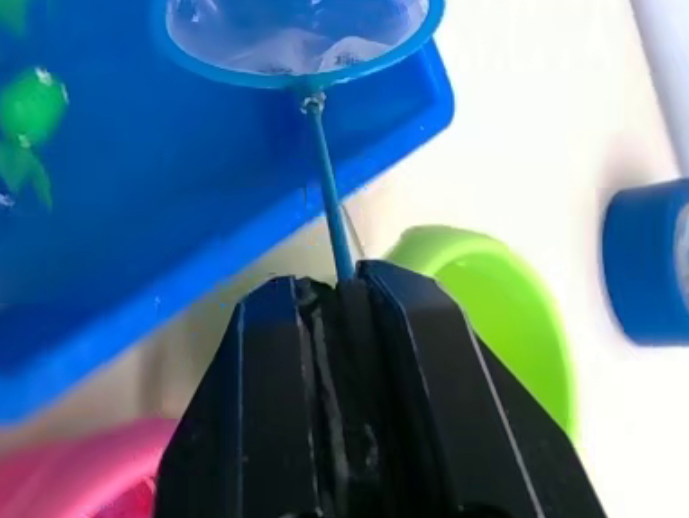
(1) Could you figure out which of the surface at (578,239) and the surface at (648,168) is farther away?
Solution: the surface at (648,168)
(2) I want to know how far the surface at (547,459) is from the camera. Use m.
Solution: roughly 0.063 m
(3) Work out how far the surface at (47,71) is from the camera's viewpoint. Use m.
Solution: roughly 0.214 m
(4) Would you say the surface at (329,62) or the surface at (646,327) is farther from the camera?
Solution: the surface at (646,327)
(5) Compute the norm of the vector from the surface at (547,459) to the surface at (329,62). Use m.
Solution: roughly 0.152 m
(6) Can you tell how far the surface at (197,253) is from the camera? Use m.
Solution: roughly 0.193 m
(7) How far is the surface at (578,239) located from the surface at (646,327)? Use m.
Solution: roughly 0.086 m
